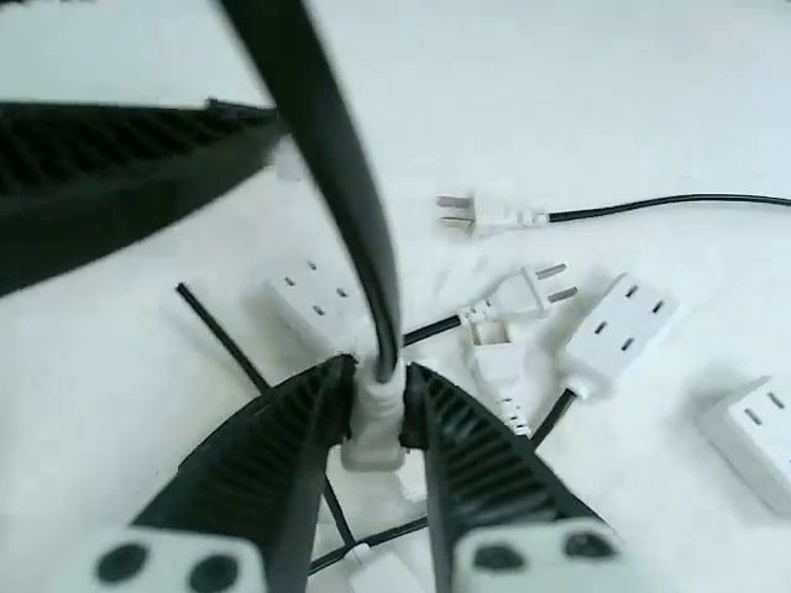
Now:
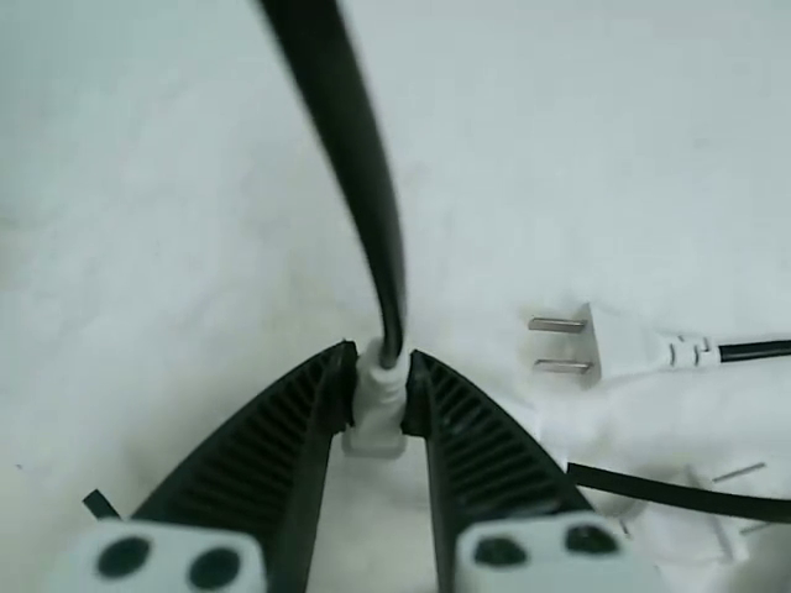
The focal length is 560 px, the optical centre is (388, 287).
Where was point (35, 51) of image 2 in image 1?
[99, 52]
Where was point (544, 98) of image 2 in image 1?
[445, 76]
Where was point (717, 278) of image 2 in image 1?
[545, 174]
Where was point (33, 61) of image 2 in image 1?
[99, 59]
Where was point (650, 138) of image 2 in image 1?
[511, 98]
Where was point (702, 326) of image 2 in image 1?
[535, 200]
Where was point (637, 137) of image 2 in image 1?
[502, 98]
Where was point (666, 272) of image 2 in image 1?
[516, 172]
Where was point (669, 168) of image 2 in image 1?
[521, 115]
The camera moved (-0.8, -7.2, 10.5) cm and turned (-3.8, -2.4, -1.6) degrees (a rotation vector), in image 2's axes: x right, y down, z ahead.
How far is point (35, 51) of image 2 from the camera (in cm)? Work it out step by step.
In image 1: (99, 52)
Lens distortion: small
With the camera's turn undone = (99, 52) rotated by (3.8, 2.4, 1.6) degrees = (127, 5)
Disparity in x = 127 - 35 = 92 px
Pixels from centre = 127 - 388 = -261 px
Depth = (focal length × move right - pixels from centre × move ahead) / disparity = (560 × (-0.8) - (-261) × 10.5) / 92 = (-448 - (-2740.5)) / 92 = 2292.5 / 92 = 24.9 cm
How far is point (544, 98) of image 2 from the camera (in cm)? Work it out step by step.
In image 1: (445, 76)
Lens distortion: small
With the camera's turn undone = (445, 76) rotated by (3.8, 2.4, 1.6) degrees = (477, 33)
Disparity in x = 477 - 544 = -67 px
Pixels from centre = 477 - 388 = 89 px
Depth = (focal length × move right - pixels from centre × move ahead) / disparity = (560 × (-0.8) - 89 × 10.5) / (-67) = (-448 - 934.5) / (-67) = -1382.5 / (-67) = 20.6 cm
